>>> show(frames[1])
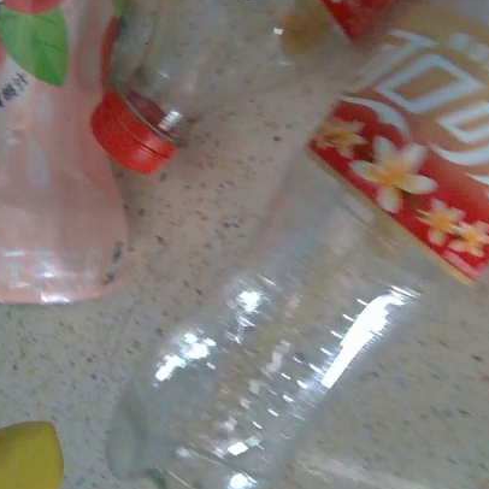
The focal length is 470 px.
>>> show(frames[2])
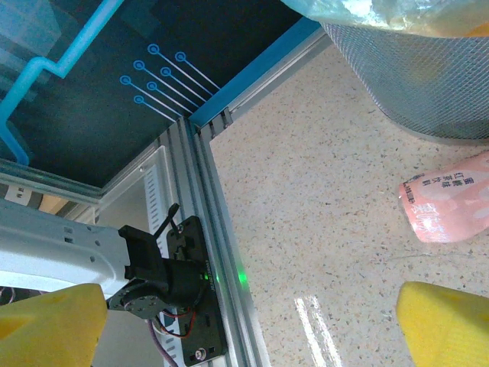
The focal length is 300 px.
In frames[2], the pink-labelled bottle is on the right.
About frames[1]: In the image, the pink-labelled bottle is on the left.
